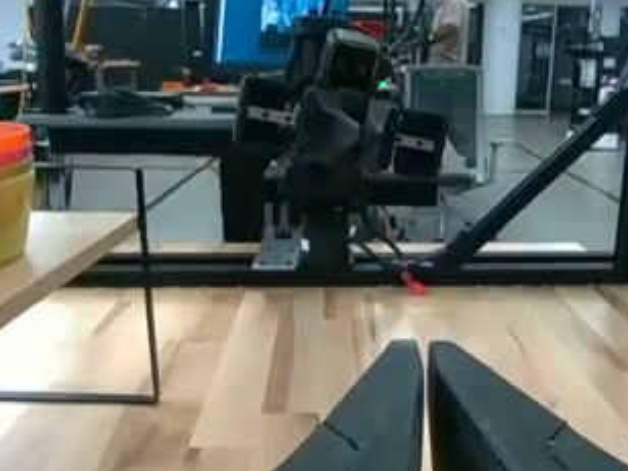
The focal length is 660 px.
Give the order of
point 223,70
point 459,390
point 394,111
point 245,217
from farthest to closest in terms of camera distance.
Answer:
point 245,217, point 223,70, point 394,111, point 459,390

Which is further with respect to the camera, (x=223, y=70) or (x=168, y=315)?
(x=223, y=70)

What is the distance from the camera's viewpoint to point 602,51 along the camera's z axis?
176.34 inches

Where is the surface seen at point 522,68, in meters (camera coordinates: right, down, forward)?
(1.517, -1.211, 4.711)

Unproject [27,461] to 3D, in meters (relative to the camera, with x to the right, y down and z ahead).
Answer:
(-0.185, 0.147, 0.438)

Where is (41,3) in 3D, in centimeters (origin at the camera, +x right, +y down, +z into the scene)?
(-46.3, -39.8, 117.5)

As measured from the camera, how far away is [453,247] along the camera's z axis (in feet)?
2.54

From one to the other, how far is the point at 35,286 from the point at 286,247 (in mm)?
511

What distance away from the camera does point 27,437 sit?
0.47 m

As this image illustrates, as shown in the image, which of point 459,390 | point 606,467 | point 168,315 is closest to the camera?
point 606,467

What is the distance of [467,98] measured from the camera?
161.70 inches

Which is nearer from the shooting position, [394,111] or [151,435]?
[151,435]

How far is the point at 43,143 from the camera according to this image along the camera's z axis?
3.962 ft

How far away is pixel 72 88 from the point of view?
1.31 metres

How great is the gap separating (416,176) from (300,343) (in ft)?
0.62

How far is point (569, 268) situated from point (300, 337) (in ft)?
1.18

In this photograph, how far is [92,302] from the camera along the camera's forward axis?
28.72 inches

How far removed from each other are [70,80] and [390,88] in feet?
2.86

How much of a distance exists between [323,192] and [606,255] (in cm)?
37.2

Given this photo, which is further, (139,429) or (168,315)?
(168,315)

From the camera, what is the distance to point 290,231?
0.91 m

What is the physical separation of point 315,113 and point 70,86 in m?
0.90

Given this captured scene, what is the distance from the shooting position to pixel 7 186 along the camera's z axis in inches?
13.52
